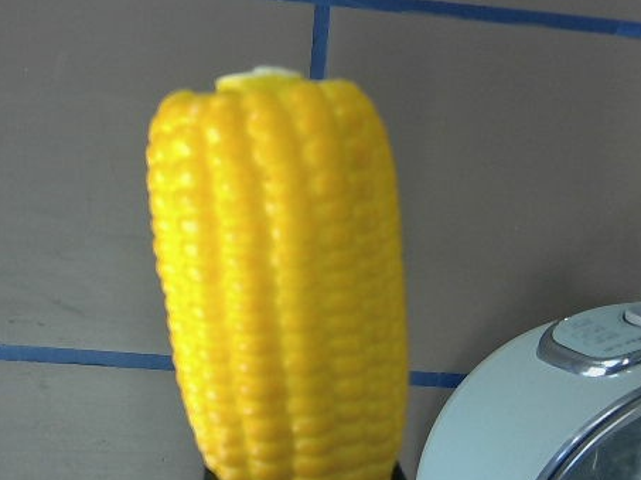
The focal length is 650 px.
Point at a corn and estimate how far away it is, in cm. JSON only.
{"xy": [273, 187], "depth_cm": 11.3}
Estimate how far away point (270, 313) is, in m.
0.117
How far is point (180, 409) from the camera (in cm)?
42.5
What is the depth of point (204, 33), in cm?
40.6
